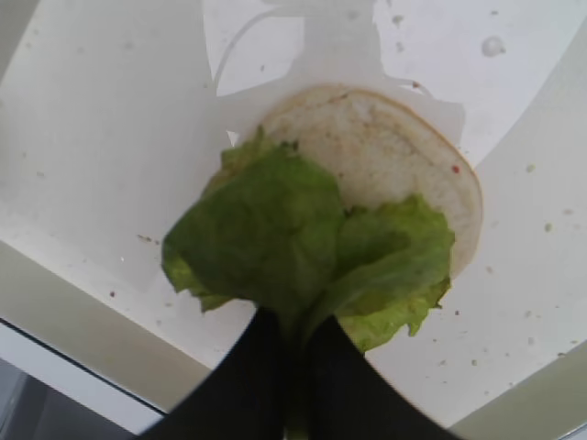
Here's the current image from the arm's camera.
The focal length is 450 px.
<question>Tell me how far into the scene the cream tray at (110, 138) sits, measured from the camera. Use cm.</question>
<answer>The camera is 16.1 cm from the cream tray at (110, 138).</answer>
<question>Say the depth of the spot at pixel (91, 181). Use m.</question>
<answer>About 0.169 m from the camera.</answer>
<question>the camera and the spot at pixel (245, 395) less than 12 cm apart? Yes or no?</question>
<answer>yes</answer>
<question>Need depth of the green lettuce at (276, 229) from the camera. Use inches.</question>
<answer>Depth: 3.9 in.</answer>
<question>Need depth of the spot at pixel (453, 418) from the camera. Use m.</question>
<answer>Roughly 0.211 m from the viewpoint.</answer>
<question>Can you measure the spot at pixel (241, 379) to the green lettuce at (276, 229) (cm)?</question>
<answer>It comes to 3.2 cm.</answer>
